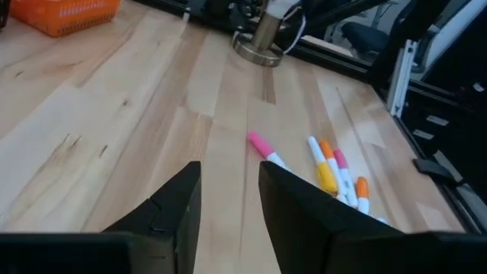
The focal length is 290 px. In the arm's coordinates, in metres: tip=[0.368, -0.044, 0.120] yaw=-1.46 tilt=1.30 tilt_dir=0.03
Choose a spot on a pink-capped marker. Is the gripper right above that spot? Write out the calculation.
Pink-capped marker: pixel (263, 146)
Where the gripper would land: below the image
Gap right in the image ~ 0.086 m
Gap up in the image ~ 0.175 m
Image right, in the arm's axes = (cos(yaw), sin(yaw)) = (cos(-1.46), sin(-1.46)) = (0.111, -0.994)
Image up, in the arm's axes = (-sin(yaw), cos(yaw)) = (0.994, 0.111)
Move = gap right * image right + gap up * image up = 0.086 * (0.111, -0.994) + 0.175 * (0.994, 0.111) = (0.183, -0.066) m
New position = tip + move = (0.368, -0.044) + (0.183, -0.066) = (0.551, -0.110) m
Distance to move = sqrt(0.183**2 + (-0.066)**2) = 0.195 m
Lined up (within 0.02 m)? 0.195 >= 0.02, so no
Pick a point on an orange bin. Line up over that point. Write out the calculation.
Orange bin: pixel (60, 16)
Where the gripper would land: below the image
Gap right in the image ~ -0.188 m
Gap up in the image ~ 0.310 m
Image right, in the arm's axes = (cos(yaw), sin(yaw)) = (cos(-1.46), sin(-1.46)) = (0.111, -0.994)
Image up, in the arm's axes = (-sin(yaw), cos(yaw)) = (0.994, 0.111)
Move = gap right * image right + gap up * image up = -0.188 * (0.111, -0.994) + 0.310 * (0.994, 0.111) = (0.287, 0.221) m
New position = tip + move = (0.368, -0.044) + (0.287, 0.221) = (0.655, 0.177) m
Distance to move = sqrt(0.287**2 + 0.221**2) = 0.362 m
Lined up already (within 0.02 m)? 0.362 >= 0.02, so no
